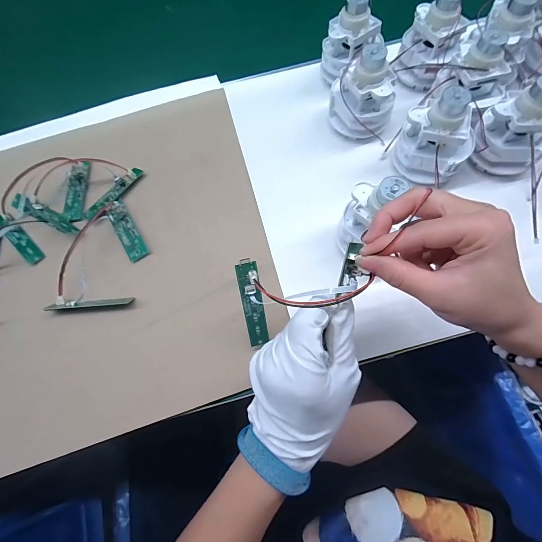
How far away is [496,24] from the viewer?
13.08 inches

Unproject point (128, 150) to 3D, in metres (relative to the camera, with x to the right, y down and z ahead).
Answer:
(-0.205, -0.174, 0.447)

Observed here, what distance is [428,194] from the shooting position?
18.9 centimetres

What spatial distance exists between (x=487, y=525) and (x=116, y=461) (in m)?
0.431

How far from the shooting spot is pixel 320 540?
0.298 meters

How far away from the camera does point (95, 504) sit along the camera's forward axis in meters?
0.400

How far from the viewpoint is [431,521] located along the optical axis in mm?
301

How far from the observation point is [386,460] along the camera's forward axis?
373 mm

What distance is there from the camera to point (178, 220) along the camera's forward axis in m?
0.344

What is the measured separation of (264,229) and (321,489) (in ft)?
0.980

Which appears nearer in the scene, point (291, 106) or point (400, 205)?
point (400, 205)

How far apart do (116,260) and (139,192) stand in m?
0.089

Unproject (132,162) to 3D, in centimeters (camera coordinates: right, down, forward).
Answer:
(-20.2, -15.8, 45.2)

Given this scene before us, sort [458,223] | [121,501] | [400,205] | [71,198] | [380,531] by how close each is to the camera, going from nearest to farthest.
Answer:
[458,223] < [400,205] < [380,531] < [71,198] < [121,501]

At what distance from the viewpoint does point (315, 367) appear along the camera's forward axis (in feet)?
0.595

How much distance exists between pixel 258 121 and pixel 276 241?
16.8 cm

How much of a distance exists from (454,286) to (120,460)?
0.460 m

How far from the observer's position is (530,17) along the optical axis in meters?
0.319

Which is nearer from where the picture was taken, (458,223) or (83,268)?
(458,223)

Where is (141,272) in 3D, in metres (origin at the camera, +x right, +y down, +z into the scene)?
(-0.135, 0.001, 0.324)

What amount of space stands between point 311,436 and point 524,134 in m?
0.336

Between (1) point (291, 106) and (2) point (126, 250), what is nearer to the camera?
(2) point (126, 250)

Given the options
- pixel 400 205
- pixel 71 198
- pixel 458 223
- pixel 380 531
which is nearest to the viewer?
pixel 458 223
